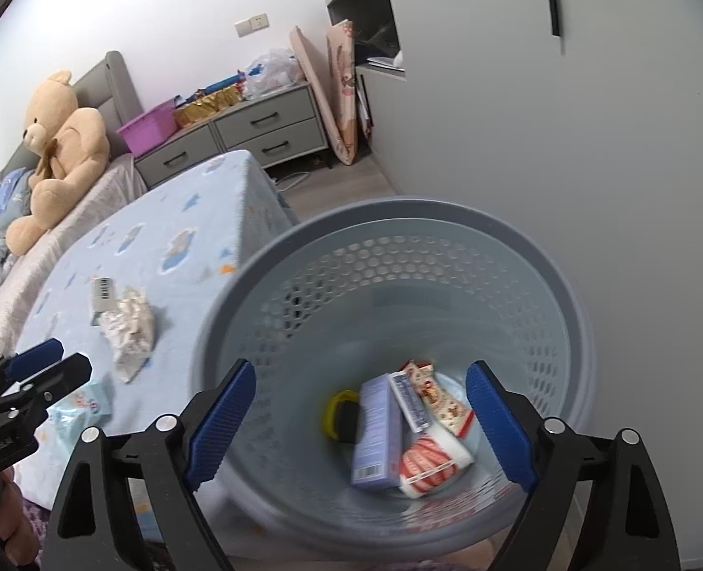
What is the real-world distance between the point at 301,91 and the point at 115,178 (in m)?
0.908

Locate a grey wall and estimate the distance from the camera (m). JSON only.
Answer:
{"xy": [580, 151], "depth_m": 0.213}

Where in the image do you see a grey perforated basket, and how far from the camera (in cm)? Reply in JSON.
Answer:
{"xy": [409, 210], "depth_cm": 25.1}

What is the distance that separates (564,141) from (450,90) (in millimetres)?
280

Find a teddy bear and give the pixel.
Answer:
(59, 151)

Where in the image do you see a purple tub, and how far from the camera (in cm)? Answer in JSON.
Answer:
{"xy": [149, 127], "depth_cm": 99.7}

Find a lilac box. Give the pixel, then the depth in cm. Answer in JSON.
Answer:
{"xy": [378, 439], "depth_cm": 29.7}

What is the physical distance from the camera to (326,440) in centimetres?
32.1

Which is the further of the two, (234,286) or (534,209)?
(534,209)

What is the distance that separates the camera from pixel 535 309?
0.189 m

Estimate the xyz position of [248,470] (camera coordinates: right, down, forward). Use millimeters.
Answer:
(-58, 102, 135)

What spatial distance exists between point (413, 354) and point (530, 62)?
38.9 centimetres

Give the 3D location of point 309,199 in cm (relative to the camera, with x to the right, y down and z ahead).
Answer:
(-18.4, -37.7, 126.3)

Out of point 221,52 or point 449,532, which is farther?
point 221,52

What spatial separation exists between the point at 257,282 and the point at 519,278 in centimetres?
20.9

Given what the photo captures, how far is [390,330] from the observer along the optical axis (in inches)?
13.77

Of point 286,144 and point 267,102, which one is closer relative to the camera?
point 267,102

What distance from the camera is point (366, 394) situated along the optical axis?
0.364 metres

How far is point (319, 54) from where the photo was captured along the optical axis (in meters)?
1.237

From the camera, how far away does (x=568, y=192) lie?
0.256 m

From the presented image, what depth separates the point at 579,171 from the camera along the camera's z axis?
0.742 ft

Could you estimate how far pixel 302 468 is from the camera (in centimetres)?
22.9
